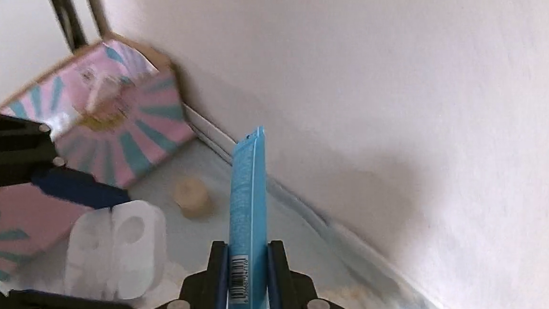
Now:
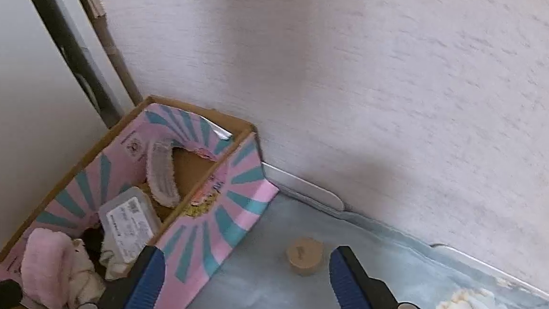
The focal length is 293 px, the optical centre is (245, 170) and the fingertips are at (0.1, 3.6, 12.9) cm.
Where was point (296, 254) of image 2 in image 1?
[181, 192]
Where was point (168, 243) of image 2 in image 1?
[66, 147]
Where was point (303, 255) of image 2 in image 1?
[187, 194]
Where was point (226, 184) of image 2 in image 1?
[134, 110]
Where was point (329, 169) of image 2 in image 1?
[243, 123]
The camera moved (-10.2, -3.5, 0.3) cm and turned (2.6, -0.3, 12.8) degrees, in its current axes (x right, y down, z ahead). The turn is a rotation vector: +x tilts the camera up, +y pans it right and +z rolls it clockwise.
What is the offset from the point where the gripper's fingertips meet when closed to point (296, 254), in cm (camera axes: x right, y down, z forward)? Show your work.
Same point in image 1: (181, 192)
Lens distortion: small
Corrected for the turn = (181, 192) rotated by (-2.6, 0.3, -12.8) degrees = (190, 219)
Shift in x = 190 - 296 = -106 px
Pixels from centre = 190 - 245 = -55 px
Depth = (focal length * move right - pixels from centre * move ahead) / shift = (293 * (-10.2) - (-55) * 0.3) / (-106) = (-2988.6 - (-16.5)) / (-106) = -2972.1 / (-106) = 28.0 cm
Right of the camera: about 5.1 cm
Down from the camera: about 8.3 cm
Offset = (right, down, depth) - fingertips = (5.1, 8.3, 28.0) - (0.1, 3.6, 12.9) = (5.0, 4.7, 15.1) cm
Would closing now pinch that exact spot? no
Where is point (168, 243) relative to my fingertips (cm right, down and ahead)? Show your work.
Same point in image 1: (66, 147)
Lens distortion: too large to triangulate
Estimated depth: about 23.5 cm
Right of the camera: about -6.5 cm
Down from the camera: about 6.1 cm
Offset = (right, down, depth) - fingertips = (-6.5, 6.1, 23.5) - (0.1, 3.6, 12.9) = (-6.6, 2.5, 10.6) cm
Would closing now pinch that exact spot? no
